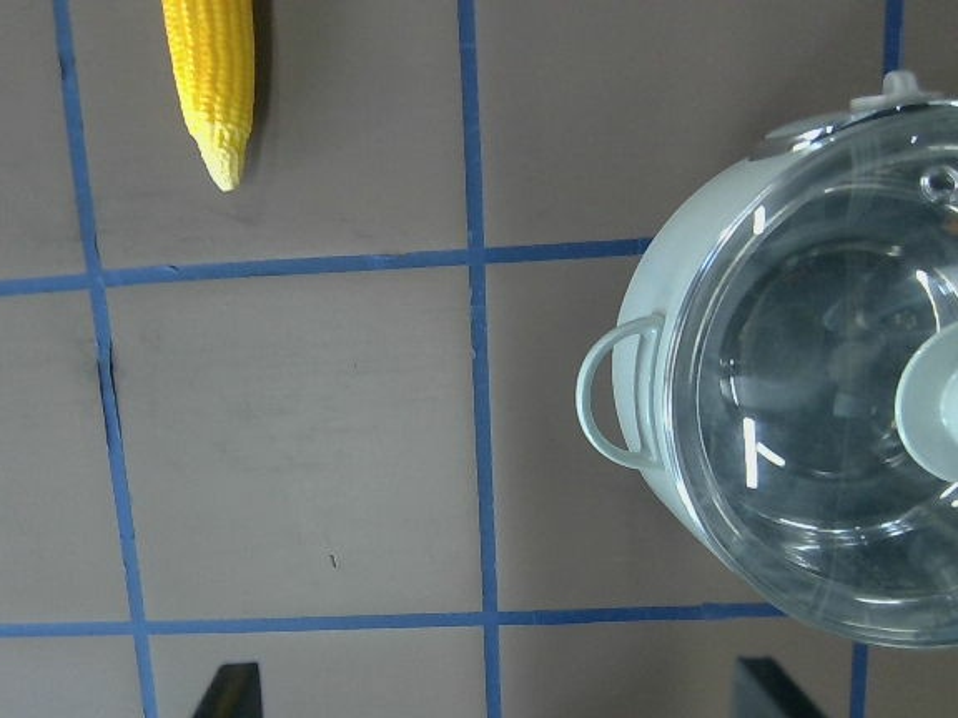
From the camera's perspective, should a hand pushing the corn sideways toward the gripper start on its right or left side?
left

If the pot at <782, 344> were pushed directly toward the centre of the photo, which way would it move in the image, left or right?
left

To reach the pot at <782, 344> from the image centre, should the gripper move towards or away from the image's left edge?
away from

